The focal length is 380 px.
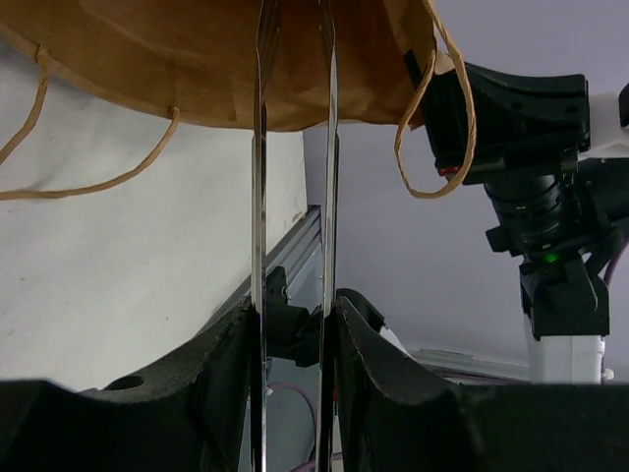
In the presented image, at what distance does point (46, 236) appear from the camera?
21.4 centimetres

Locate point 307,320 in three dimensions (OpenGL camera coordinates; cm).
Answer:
(-1.5, -9.1, -43.1)

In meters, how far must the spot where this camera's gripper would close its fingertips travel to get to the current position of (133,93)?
0.158

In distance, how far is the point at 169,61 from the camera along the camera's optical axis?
23.8cm

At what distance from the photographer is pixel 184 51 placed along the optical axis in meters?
0.249

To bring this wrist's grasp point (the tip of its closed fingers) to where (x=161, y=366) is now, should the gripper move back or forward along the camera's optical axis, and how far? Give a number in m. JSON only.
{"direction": "back", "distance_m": 0.065}

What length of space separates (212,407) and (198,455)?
1.0cm

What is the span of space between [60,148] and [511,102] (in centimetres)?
28.7

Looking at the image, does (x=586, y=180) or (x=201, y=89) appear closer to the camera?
(x=201, y=89)

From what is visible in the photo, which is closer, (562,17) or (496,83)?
(496,83)

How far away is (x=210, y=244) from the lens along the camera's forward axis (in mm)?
381

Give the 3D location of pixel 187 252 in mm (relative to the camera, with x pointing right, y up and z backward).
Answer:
(-120, -12, -343)

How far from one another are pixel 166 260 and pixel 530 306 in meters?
0.326

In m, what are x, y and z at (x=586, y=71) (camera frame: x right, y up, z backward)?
(0.358, 0.226, -0.511)

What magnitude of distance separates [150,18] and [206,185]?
0.511ft

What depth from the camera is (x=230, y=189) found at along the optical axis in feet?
1.342

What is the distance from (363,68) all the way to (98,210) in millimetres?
223

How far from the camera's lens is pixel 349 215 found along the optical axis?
0.700 m

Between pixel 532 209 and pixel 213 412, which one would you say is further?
pixel 532 209

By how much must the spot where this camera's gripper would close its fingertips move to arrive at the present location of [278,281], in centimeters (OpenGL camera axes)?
(-5.0, -3.5, -38.2)

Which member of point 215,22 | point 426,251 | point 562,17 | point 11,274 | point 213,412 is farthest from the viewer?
point 426,251

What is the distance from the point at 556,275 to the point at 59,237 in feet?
1.211

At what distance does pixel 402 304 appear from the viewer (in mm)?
742

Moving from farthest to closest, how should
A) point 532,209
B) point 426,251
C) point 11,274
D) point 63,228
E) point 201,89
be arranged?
point 426,251
point 532,209
point 201,89
point 63,228
point 11,274

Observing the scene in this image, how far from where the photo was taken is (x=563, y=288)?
1.053 ft

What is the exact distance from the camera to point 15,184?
19.6 cm

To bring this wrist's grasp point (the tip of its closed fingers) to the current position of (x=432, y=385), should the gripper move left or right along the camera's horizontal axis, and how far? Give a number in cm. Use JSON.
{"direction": "right", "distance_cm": 2.9}
